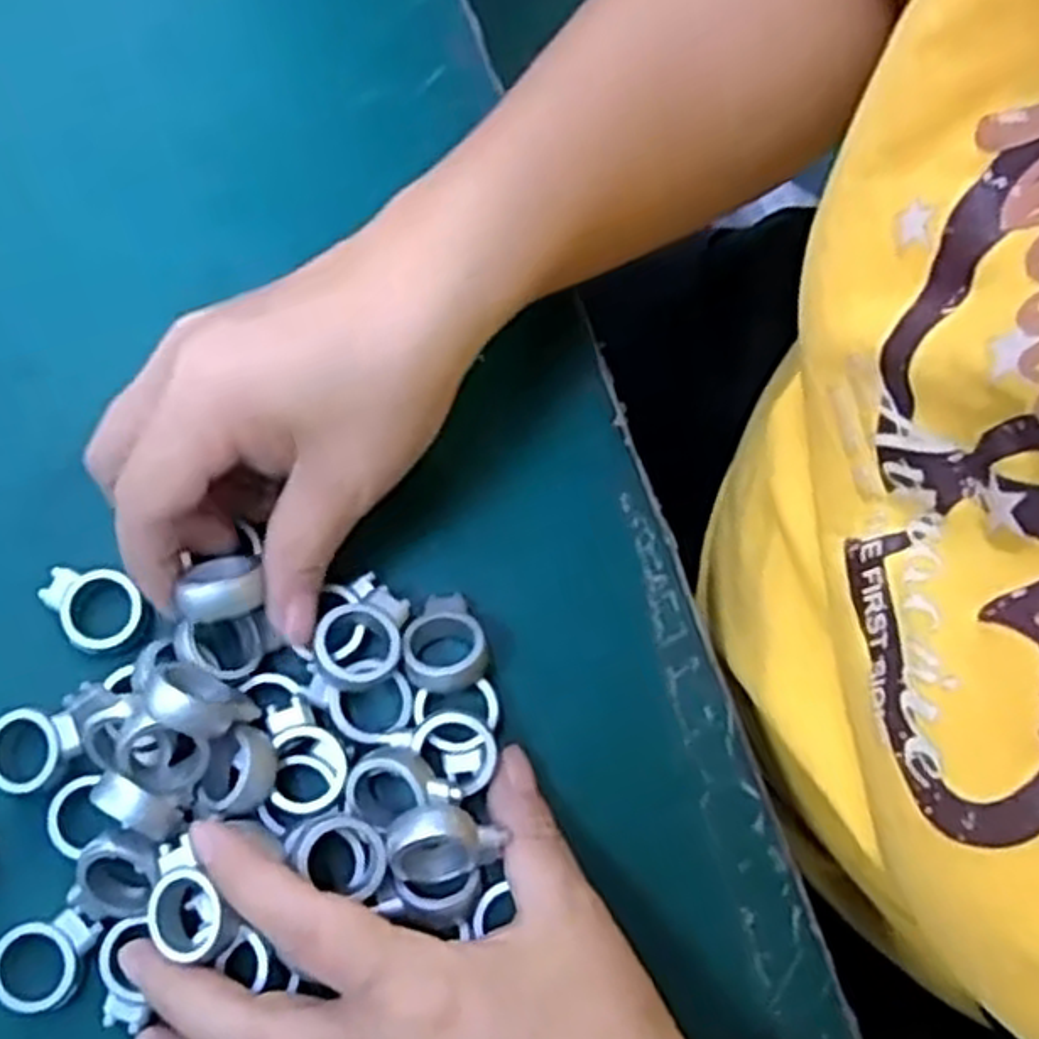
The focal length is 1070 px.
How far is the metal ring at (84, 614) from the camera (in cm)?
33.7
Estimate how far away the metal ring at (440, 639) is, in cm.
33.2
